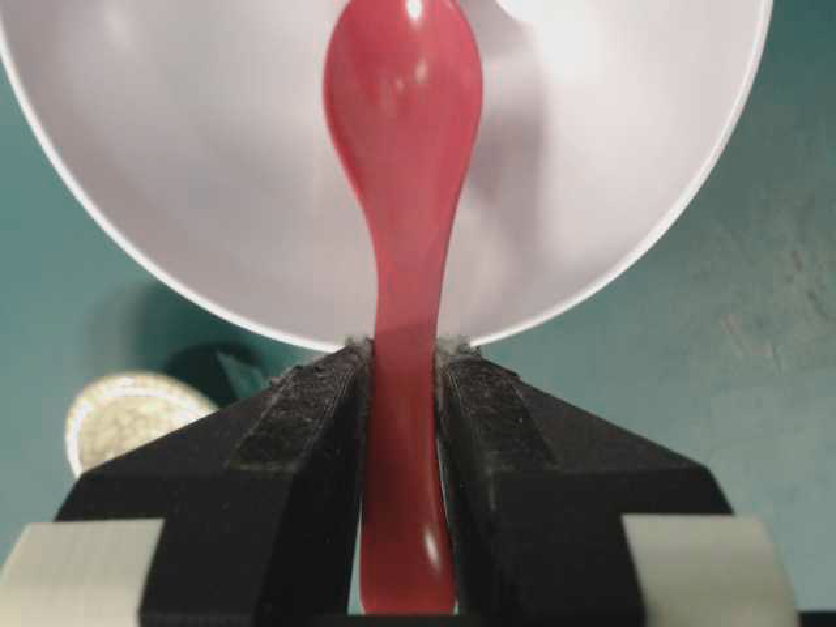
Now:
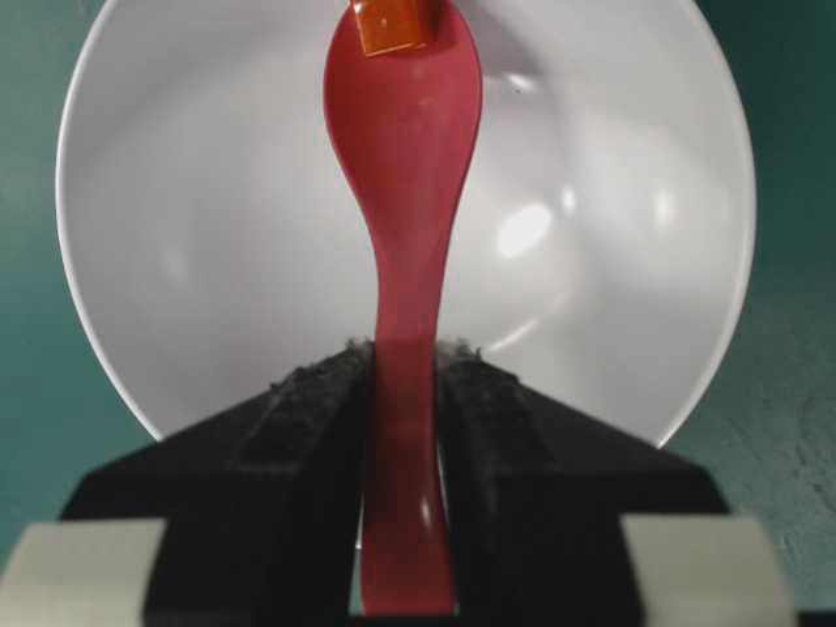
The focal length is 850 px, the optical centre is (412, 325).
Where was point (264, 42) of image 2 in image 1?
out of view
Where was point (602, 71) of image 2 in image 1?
out of view
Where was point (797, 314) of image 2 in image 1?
[804, 105]
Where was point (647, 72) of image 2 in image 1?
out of view
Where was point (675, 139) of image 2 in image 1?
out of view
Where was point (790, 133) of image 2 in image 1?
out of view
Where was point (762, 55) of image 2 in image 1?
out of view
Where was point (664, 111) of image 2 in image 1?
out of view
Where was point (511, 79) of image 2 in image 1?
out of view
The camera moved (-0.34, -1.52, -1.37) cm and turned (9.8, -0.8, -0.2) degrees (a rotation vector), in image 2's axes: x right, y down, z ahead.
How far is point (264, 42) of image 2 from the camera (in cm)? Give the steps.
Same point in image 1: out of view, so can't triangulate
Estimated depth ≈ 21.1 cm
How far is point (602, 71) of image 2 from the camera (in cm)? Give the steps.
Same point in image 1: out of view, so can't triangulate
Estimated depth ≈ 19.9 cm
